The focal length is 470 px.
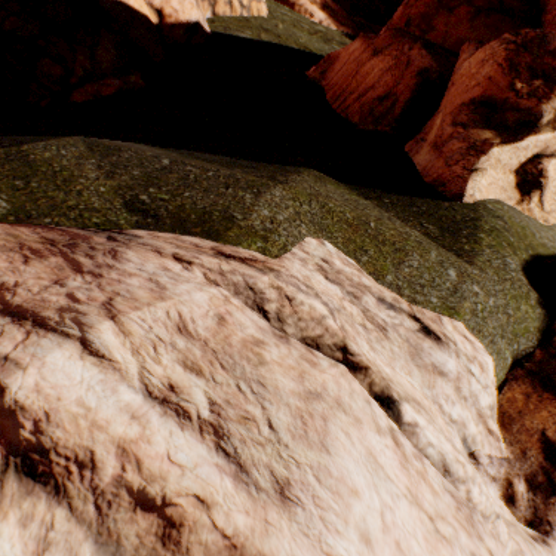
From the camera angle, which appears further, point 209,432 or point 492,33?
point 492,33

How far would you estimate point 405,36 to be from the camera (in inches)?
478

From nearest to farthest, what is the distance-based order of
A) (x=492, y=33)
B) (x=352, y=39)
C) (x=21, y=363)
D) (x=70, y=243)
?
(x=21, y=363) → (x=70, y=243) → (x=492, y=33) → (x=352, y=39)

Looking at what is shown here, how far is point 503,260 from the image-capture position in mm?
5300

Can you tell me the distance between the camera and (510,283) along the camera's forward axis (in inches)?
197

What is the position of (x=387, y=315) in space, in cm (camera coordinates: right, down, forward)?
(95, 31, 403)

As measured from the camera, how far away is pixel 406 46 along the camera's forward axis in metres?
11.7

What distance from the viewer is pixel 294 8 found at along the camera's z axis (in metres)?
28.3

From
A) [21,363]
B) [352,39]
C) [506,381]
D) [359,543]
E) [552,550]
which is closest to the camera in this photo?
[359,543]

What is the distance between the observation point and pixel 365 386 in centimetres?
279

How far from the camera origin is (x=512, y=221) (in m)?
6.35

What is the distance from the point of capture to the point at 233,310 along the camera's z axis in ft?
8.25

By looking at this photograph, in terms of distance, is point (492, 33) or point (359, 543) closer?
point (359, 543)

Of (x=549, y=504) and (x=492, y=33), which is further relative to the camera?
(x=492, y=33)

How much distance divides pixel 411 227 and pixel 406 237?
70 cm

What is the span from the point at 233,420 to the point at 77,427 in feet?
1.75

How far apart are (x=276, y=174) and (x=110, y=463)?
4.80 meters

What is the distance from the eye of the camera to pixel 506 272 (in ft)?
16.8

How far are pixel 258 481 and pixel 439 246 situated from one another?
427 centimetres

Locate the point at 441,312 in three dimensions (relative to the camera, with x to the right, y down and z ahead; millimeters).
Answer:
(1561, 321, 4458)

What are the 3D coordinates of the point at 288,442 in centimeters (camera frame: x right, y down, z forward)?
(4, 61, 179)

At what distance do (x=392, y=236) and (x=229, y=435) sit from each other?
12.1 feet

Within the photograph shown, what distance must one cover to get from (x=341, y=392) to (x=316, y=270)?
205cm
